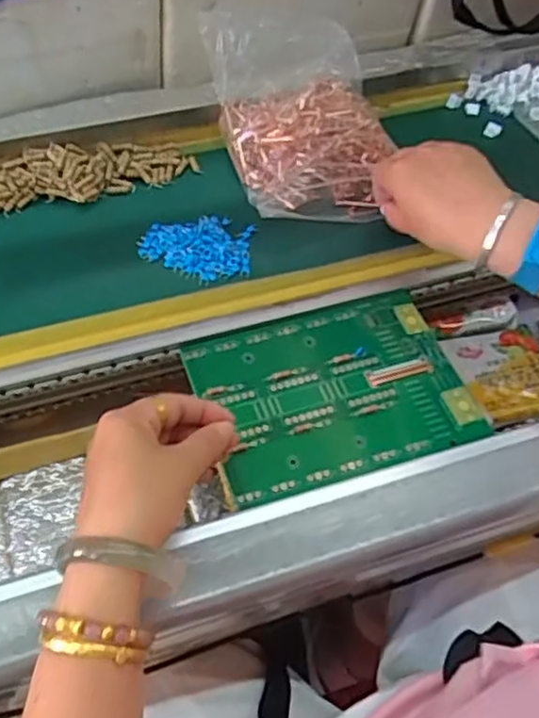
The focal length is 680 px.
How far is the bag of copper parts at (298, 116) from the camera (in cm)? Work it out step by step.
Edge pixels: (298, 15), (298, 218)
Physical span: about 17.0 cm
Apparent span = 218 - 15 = 203 px
Depth = focal length * physical span / apparent span = 680 * 17.0 / 203 = 56.9 cm
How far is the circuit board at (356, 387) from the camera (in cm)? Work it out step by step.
Edge pixels: (221, 481), (478, 404)
Physical span: about 18.4 cm
Apparent span = sqrt((478 - 221)^2 + (481 - 404)^2) = 268 px
Depth = focal length * physical span / apparent span = 680 * 18.4 / 268 = 46.7 cm
